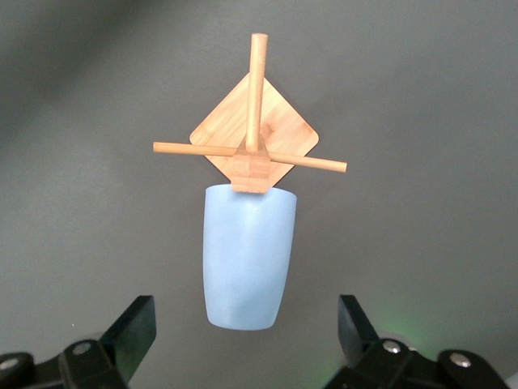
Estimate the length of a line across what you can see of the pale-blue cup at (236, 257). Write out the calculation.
Real span ≈ 6.9 cm
Endpoints: (203, 255), (288, 261)
Span in pixels = √((288 − 203)² + (261 − 255)²) = 85 px
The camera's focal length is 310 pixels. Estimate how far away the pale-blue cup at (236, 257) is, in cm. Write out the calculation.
Distance from the camera = focal length × real span / span in pixels = 310 × 6.9 / 85 = 25.2 cm
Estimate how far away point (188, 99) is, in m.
0.52
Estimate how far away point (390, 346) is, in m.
0.10
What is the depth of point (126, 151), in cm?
53.8
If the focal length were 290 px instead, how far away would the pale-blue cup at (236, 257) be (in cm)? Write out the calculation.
Distance from the camera = focal length × real span / span in pixels = 290 × 6.9 / 85 = 23.5 cm
